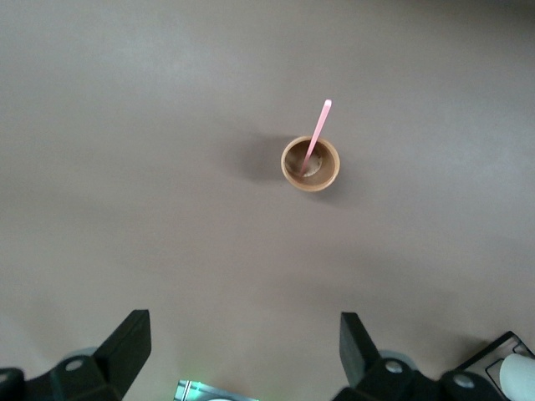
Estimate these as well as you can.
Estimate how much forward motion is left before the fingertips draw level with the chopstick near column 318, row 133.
28.1 centimetres
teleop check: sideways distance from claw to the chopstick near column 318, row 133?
right: 7.8 centimetres
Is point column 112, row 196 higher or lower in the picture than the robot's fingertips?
higher
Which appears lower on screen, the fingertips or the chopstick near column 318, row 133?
the fingertips
